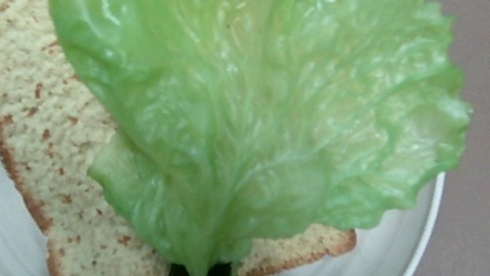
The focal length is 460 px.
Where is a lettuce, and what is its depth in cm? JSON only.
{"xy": [276, 78], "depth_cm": 11.4}
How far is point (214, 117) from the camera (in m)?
0.116
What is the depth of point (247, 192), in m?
0.125
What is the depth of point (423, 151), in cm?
13.1
